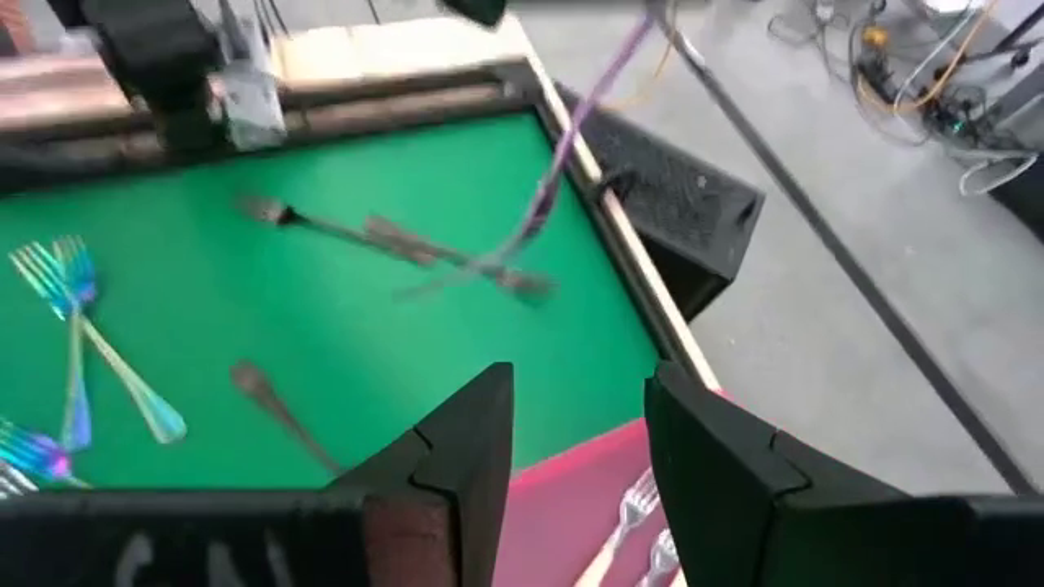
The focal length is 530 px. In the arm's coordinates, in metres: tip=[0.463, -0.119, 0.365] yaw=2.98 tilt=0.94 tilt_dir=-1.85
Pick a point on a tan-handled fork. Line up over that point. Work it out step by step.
Tan-handled fork: at (640, 499)
Going straight down, the gripper lands at: (467, 567)
Error right in the picture ≈ 0.142 m
Error up in the picture ≈ 0.054 m
Picture right, in the arm's axes = (cos(yaw), sin(yaw)) = (cos(2.98), sin(2.98)) = (-0.987, 0.161)
Picture up, in the arm's axes = (-sin(yaw), cos(yaw)) = (-0.161, -0.987)
Move = error right × picture right + error up × picture up = 0.142 × (-0.987, 0.161) + 0.054 × (-0.161, -0.987) = (-0.149, -0.030) m
New position = tip + move = (0.463, -0.119) + (-0.149, -0.030) = (0.314, -0.149) m
Distance to move = √((-0.149)² + (-0.030)²) = 0.152 m
Lined up to begin with (within 0.02 m)? 0.152 ≥ 0.02, so no
